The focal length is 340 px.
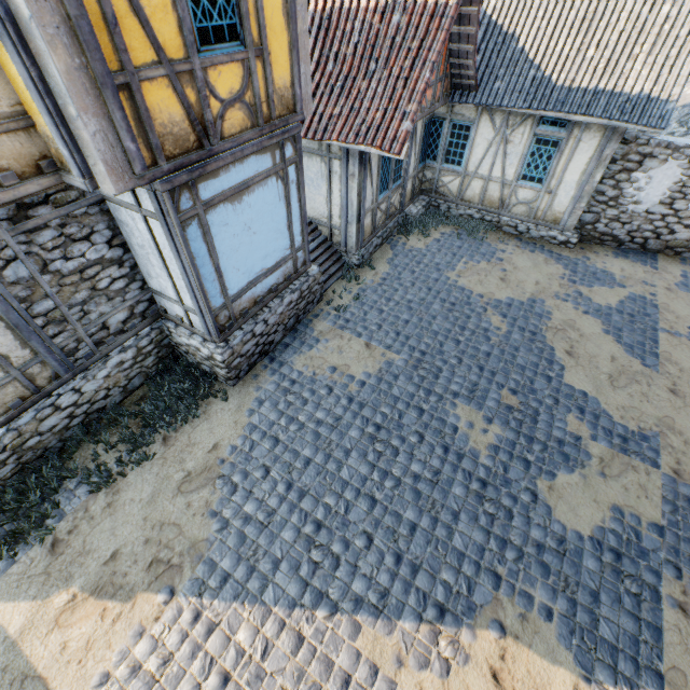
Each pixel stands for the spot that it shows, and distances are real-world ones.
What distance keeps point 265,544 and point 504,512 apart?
12.3 feet

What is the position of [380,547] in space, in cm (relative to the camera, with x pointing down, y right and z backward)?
(302, 52, -516)

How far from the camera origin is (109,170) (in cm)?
393

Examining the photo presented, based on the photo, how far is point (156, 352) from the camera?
7078 mm

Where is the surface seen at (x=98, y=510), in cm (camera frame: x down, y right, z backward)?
(262, -390, -546)

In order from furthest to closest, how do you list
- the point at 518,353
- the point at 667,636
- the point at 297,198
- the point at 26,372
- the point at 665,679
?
1. the point at 518,353
2. the point at 297,198
3. the point at 26,372
4. the point at 667,636
5. the point at 665,679

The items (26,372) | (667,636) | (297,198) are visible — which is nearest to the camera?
(667,636)

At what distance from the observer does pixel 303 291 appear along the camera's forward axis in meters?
7.98

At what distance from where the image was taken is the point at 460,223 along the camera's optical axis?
38.3 ft

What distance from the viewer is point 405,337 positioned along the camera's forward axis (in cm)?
811

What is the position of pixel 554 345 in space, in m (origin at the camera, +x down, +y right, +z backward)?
(0.01, 4.86, -8.00)

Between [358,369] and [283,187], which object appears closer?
[283,187]

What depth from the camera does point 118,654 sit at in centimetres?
432

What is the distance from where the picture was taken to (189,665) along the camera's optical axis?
426cm

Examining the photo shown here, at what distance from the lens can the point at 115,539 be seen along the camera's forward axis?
519cm

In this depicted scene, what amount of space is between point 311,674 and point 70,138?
6.81m

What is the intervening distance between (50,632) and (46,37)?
6710 millimetres

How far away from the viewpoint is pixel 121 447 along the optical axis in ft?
20.3

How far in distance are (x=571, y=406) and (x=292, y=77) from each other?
789 cm

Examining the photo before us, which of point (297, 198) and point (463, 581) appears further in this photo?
point (297, 198)

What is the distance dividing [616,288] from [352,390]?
8092 mm

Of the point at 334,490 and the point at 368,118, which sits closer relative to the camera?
the point at 334,490

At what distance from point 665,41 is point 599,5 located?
1777mm
